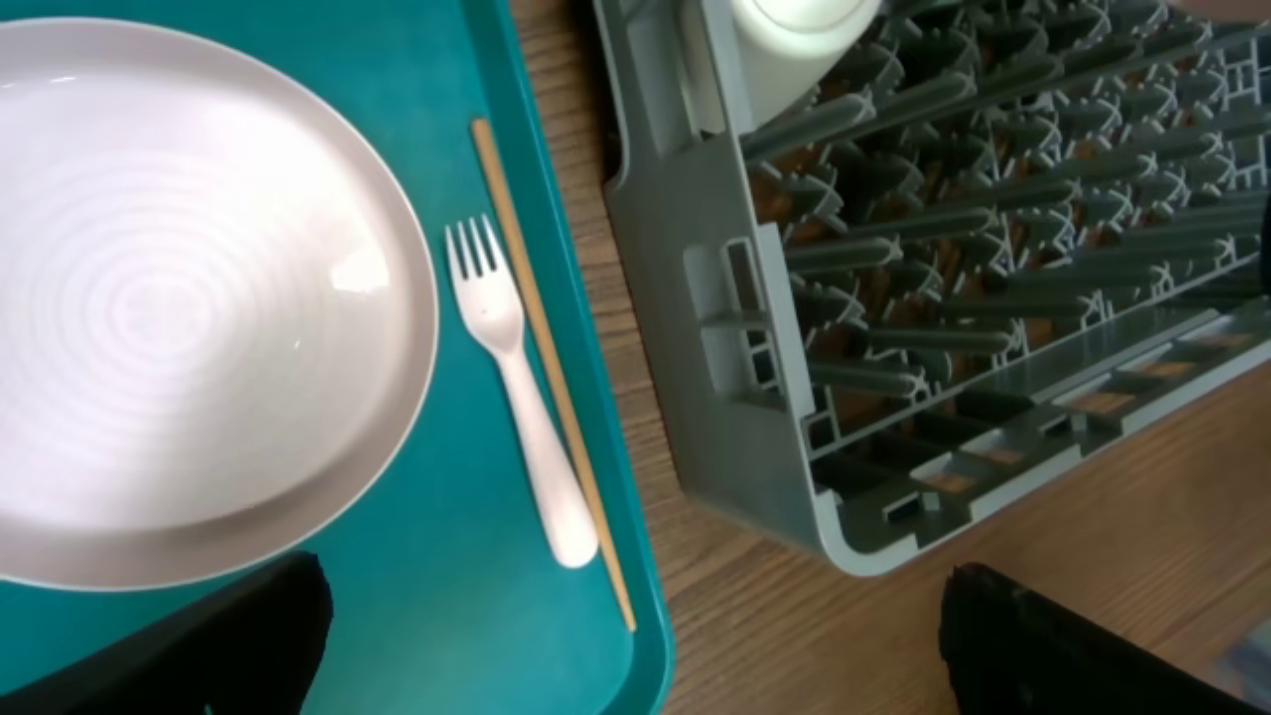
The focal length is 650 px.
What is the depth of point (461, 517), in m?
0.274
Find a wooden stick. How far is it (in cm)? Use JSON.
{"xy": [553, 378], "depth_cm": 28.0}
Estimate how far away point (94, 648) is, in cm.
22.9
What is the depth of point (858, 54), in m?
0.309
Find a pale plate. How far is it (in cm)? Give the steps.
Pixel: (179, 298)
Edge pixels: (219, 44), (219, 574)
Span in pixels = 574 - 44 = 530 px
Actual span ≈ 18.4 cm
Distance from the camera = focal length * actual span / span in pixels = 650 * 18.4 / 530 = 22.6 cm
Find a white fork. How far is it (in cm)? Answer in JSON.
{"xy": [521, 416], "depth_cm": 27.1}
